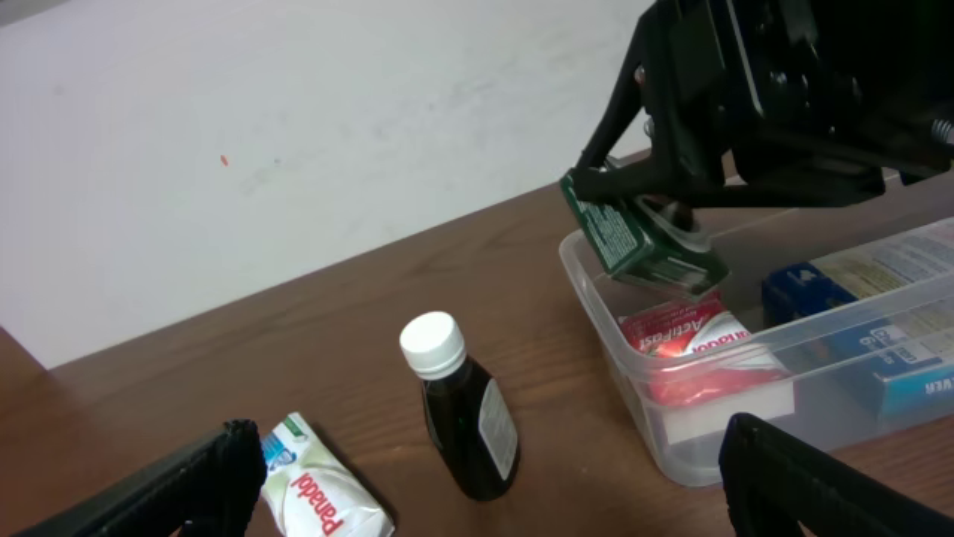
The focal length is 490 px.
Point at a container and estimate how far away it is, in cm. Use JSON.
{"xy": [766, 239], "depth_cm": 31.9}
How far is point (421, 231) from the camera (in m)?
0.624
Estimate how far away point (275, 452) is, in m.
0.319
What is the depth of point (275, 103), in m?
0.530
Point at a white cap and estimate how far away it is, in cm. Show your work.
Location: (433, 337)
Edge pixels: (417, 317), (449, 372)
Span in pixels = √((449 - 417)² + (372 - 317)²) = 64 px
Actual span ≈ 3.3 cm
Distance = focal length × actual span / span in pixels = 490 × 3.3 / 64 = 25.3 cm
